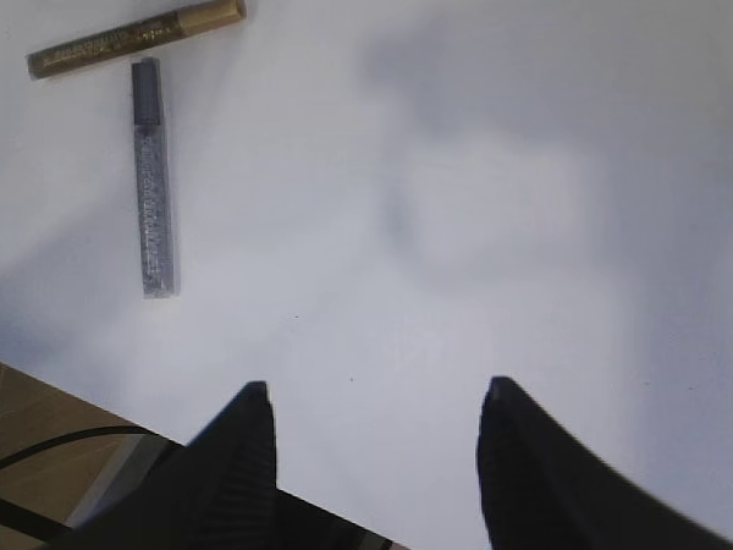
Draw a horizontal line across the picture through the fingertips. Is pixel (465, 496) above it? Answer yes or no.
No.
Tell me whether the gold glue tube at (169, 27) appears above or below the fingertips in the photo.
Above.
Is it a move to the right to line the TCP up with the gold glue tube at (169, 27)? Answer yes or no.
No.
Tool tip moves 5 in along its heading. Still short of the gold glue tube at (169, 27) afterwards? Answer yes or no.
Yes.
